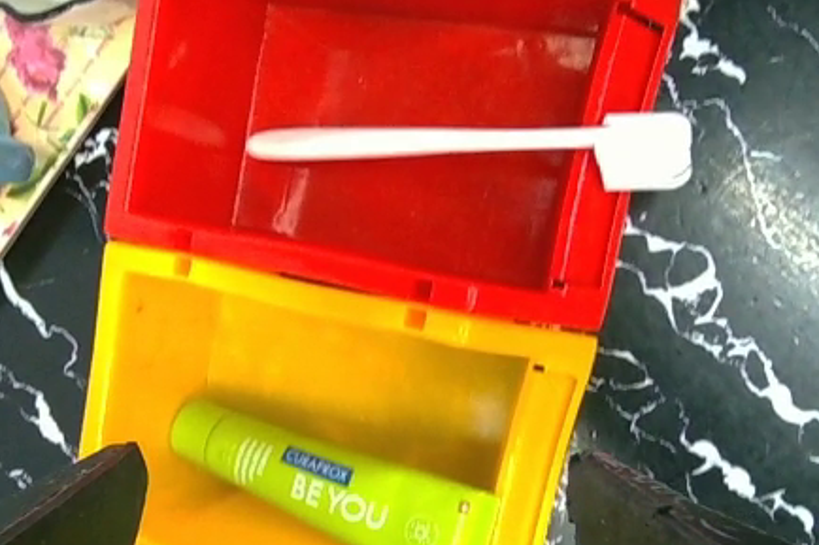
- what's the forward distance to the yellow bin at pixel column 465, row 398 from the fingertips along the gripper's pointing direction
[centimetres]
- 11.1 centimetres.
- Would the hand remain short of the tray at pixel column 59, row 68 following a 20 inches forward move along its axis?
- No.
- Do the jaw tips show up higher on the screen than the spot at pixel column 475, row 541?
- Yes.
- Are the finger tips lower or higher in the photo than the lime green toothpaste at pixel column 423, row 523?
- Higher.
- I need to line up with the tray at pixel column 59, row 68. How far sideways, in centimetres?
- Left: 14.8 centimetres.
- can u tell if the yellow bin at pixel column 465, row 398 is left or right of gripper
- Right.
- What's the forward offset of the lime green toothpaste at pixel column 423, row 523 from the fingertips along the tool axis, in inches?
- 2.2 inches.
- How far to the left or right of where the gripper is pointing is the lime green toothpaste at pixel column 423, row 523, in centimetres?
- Right: 2.5 centimetres.
